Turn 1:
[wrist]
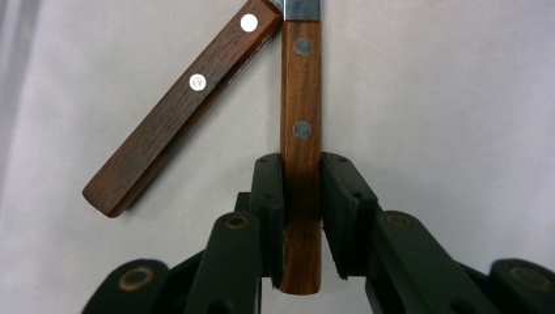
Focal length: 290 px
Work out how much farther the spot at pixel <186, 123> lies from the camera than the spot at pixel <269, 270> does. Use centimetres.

3.4

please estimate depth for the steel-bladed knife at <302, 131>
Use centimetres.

9.0

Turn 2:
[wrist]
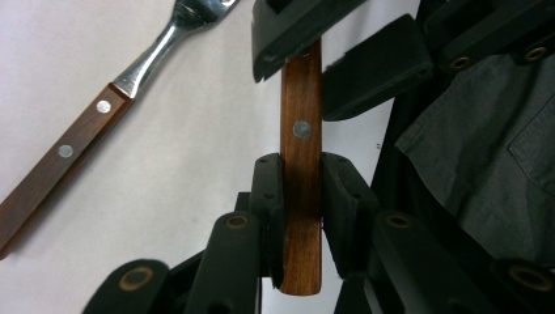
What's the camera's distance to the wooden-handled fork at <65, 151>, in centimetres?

12.9

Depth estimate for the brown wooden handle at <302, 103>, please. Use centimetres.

8.7

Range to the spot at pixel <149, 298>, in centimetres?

4.8

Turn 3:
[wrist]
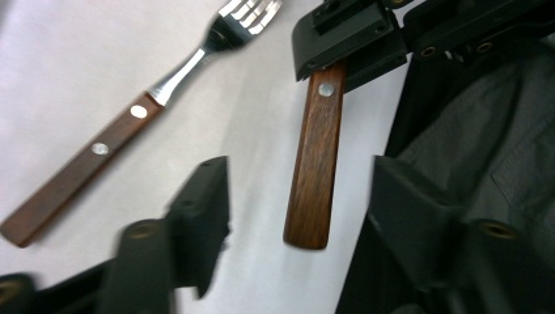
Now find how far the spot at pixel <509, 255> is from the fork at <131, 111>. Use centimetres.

15.8

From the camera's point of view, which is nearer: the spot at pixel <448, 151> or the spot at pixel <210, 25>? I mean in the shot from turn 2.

spot at pixel <210, 25>

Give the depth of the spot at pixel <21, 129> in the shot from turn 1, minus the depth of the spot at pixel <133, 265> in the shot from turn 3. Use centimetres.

5.9

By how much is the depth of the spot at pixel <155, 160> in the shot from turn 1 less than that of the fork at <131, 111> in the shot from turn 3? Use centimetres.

4.3

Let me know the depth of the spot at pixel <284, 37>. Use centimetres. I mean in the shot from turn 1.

9.0

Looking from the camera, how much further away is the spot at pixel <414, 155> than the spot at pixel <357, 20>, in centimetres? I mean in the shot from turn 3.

13.6

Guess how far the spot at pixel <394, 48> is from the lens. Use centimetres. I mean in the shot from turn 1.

10.4

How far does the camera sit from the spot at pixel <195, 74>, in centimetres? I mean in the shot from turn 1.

9.9

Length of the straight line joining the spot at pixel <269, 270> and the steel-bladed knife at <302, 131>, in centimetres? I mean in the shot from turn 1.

4.2

